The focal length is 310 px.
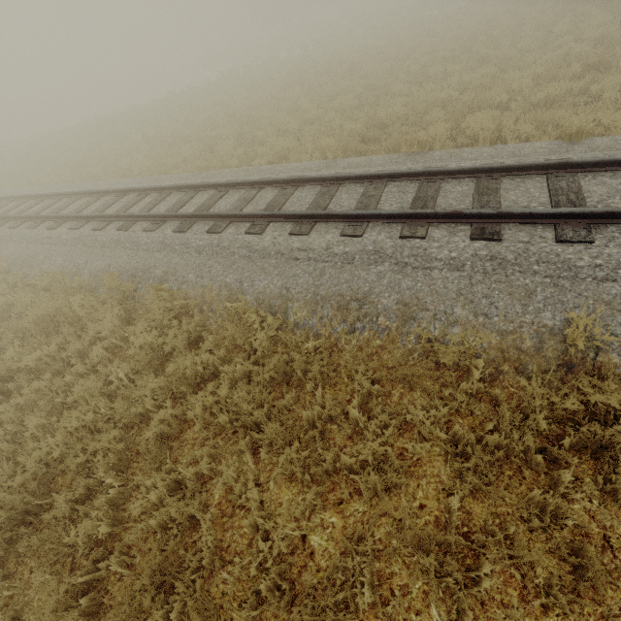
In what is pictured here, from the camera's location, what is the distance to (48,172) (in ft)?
56.2

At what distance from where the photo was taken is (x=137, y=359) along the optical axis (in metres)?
5.40

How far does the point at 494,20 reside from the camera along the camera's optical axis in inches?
667

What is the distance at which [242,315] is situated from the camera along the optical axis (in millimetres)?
5301

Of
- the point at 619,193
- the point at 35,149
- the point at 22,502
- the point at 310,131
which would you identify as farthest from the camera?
the point at 35,149

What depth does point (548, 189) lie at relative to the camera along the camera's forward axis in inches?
205

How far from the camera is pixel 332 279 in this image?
5.21 meters

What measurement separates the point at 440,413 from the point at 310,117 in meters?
12.5

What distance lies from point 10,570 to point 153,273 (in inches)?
196

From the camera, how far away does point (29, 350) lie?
6078 millimetres

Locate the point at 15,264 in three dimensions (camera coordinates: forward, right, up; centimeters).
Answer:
(916, -872, 136)

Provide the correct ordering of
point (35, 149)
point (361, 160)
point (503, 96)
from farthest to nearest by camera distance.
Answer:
point (35, 149) > point (503, 96) > point (361, 160)

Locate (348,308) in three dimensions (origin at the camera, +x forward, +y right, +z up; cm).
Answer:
(476, 59, 4)

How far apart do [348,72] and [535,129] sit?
1370 centimetres

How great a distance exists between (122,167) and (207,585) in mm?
15453

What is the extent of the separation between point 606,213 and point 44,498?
337 inches

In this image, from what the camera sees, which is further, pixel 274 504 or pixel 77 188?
pixel 77 188

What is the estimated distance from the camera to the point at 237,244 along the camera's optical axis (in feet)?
21.4

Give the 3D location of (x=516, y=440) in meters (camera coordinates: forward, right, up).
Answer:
(3.08, 2.04, -1.28)

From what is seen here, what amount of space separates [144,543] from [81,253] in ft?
25.0

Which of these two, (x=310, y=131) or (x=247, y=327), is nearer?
(x=247, y=327)
